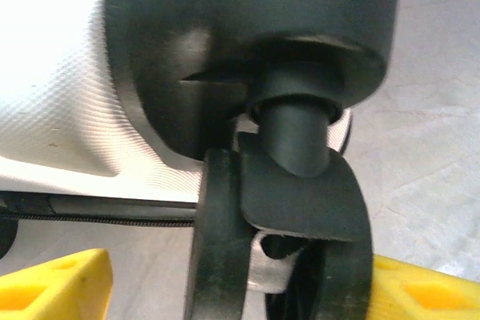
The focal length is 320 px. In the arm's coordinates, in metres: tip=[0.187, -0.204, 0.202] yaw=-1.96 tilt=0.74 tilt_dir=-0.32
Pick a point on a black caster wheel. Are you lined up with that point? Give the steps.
Black caster wheel: pixel (218, 255)
Spot straight below the gripper: (222, 267)
Gap right in the picture ≈ 0.000 m
Gap up in the picture ≈ 0.004 m
Picture right, in the arm's axes = (cos(yaw), sin(yaw)) = (cos(-1.96), sin(-1.96)) = (-0.379, -0.925)
Picture up, in the arm's axes = (-sin(yaw), cos(yaw)) = (0.925, -0.379)
Move = gap right × picture right + gap up × picture up = 0.000 × (-0.379, -0.925) + 0.004 × (0.925, -0.379) = (0.004, -0.002) m
Goal = tip + move = (0.187, -0.204) + (0.004, -0.002) = (0.191, -0.206) m
Length of the move = √(0.004² + (-0.002)²) = 0.004 m
Lined up (within 0.02 m)? 0.004 < 0.02, so yes
